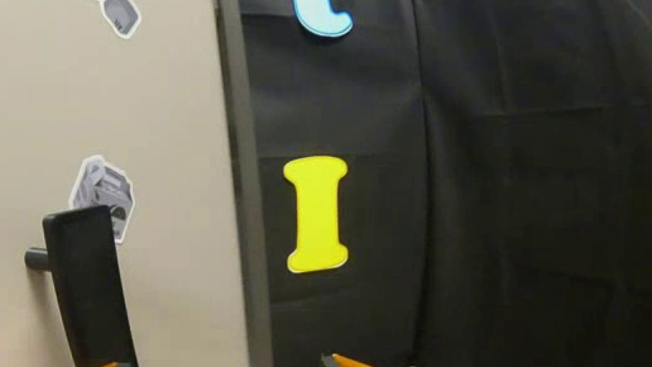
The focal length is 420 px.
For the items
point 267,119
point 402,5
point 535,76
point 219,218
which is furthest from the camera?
point 402,5

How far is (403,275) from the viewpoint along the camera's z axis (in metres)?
1.112

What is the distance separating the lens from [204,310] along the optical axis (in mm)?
282

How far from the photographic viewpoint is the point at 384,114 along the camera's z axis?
1.064m

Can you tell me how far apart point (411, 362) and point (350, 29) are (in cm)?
111.2

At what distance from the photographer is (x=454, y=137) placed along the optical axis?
1032 millimetres

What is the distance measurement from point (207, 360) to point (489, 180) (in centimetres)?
83.9

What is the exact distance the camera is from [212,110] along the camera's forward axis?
0.312 metres

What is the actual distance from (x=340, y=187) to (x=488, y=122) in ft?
1.372

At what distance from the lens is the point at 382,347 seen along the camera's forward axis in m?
1.107

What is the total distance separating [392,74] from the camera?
1.070 m

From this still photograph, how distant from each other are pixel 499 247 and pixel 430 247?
0.787ft

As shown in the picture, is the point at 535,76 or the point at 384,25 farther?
the point at 384,25

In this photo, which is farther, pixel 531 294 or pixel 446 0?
pixel 446 0

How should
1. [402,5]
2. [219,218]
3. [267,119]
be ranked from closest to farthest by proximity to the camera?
[219,218]
[267,119]
[402,5]

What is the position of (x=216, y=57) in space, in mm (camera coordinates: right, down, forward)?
(-89, -123, 324)

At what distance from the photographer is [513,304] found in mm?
872

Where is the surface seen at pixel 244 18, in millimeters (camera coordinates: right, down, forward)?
(-179, -464, 914)

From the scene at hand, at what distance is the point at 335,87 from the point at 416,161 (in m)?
0.315

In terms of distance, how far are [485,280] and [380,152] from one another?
462mm

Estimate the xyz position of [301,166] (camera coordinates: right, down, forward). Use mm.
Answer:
(-59, -47, 986)

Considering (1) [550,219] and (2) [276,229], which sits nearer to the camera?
(1) [550,219]

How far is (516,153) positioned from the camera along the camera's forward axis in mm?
866
